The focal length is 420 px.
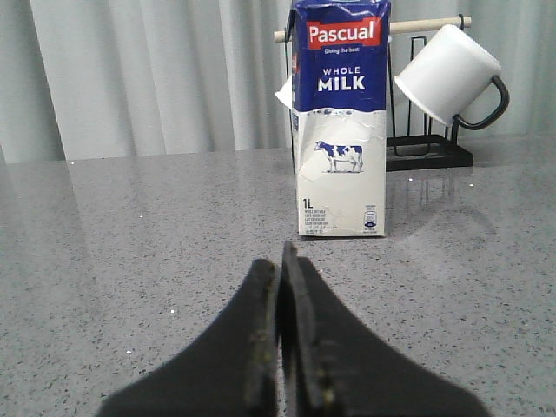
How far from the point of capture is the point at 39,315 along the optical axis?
0.976ft

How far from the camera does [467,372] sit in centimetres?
21.9

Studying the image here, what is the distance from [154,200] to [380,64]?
312 mm

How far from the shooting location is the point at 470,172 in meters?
0.516

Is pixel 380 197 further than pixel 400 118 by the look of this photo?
No

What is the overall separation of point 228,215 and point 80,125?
0.406 metres

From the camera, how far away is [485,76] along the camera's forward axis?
477 mm

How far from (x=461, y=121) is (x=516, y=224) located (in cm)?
17.4

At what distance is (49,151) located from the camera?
2.426ft

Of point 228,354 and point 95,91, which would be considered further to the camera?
point 95,91

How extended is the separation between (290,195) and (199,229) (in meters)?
0.123

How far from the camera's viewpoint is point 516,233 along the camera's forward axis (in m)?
0.359

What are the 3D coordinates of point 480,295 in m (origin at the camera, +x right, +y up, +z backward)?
(0.132, -0.069, -0.280)

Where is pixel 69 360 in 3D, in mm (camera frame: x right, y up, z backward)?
(-123, -100, -251)

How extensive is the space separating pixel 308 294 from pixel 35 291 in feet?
1.031

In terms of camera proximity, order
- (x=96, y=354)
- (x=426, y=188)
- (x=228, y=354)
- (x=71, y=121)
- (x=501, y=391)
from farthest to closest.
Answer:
1. (x=71, y=121)
2. (x=426, y=188)
3. (x=96, y=354)
4. (x=501, y=391)
5. (x=228, y=354)

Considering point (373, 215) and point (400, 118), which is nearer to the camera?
point (373, 215)

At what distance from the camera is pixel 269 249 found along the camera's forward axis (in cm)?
36.4

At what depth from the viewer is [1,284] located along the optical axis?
345mm

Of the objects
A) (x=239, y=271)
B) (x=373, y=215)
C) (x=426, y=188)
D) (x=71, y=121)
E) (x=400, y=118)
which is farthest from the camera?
(x=71, y=121)

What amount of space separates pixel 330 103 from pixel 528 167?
0.325m

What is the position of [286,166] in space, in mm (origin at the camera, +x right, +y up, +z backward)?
(11, 33, -607)

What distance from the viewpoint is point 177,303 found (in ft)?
0.979
